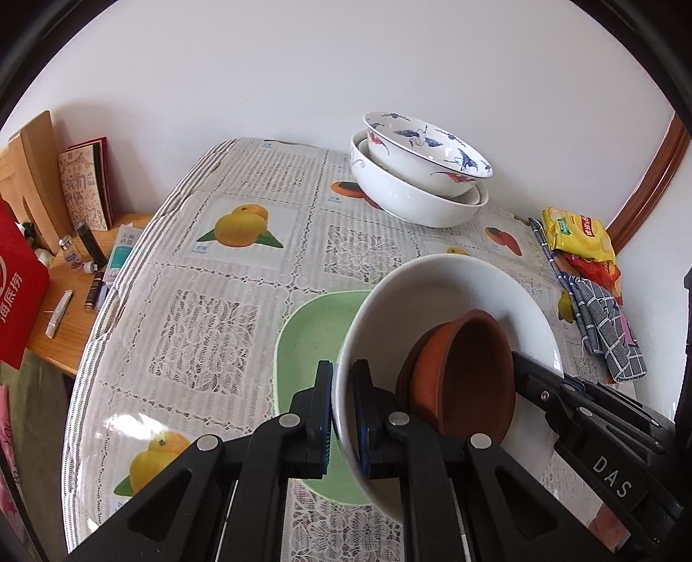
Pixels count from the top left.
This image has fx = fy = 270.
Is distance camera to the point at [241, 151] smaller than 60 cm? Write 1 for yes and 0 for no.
1
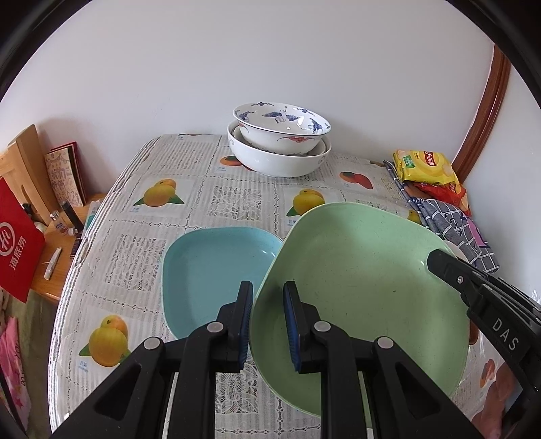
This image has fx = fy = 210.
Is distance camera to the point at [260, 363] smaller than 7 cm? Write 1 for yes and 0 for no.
0
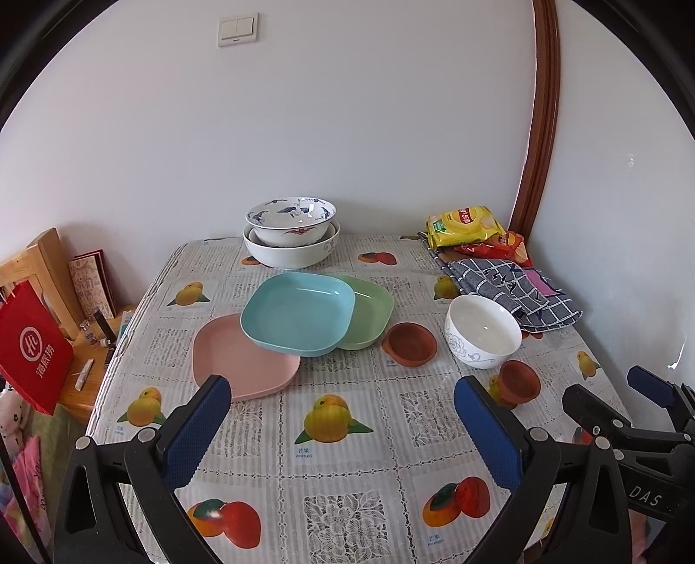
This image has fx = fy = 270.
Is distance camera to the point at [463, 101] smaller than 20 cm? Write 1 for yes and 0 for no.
0
